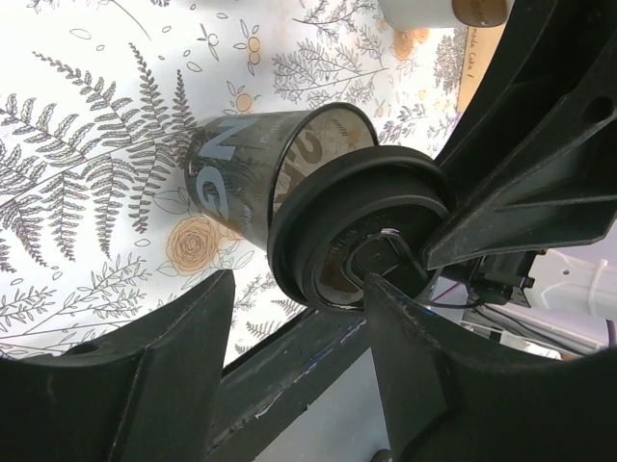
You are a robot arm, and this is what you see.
Input: distance from fingertips to the lid? Round it. Tell me briefly.
Output: Approximately 0.04 m.
